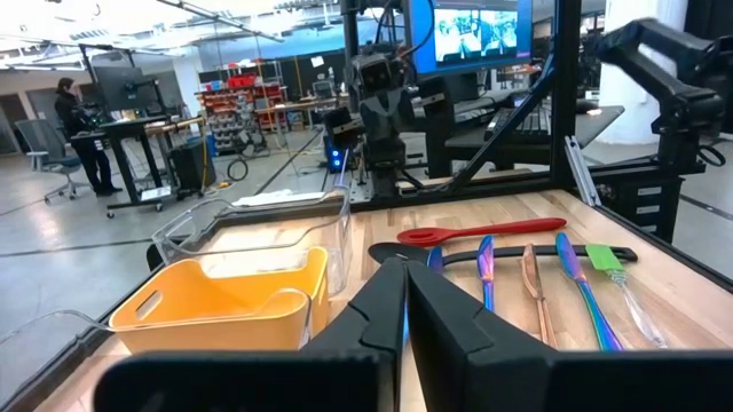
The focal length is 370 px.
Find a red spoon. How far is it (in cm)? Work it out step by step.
Position in the image: (426, 236)
Edges: (397, 239), (563, 226)
Size in the image = sqrt((563 - 397)^2 + (239 - 226)^2) = 167 px
Real size: about 25.6 cm
Depth = focal length * real size / size in the image = 370 * 25.6 / 167 = 56.7 cm
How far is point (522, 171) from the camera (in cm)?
77.4
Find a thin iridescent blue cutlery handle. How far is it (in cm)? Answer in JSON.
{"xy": [609, 342], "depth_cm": 34.0}
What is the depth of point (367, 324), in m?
0.067
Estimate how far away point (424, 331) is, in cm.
8.3
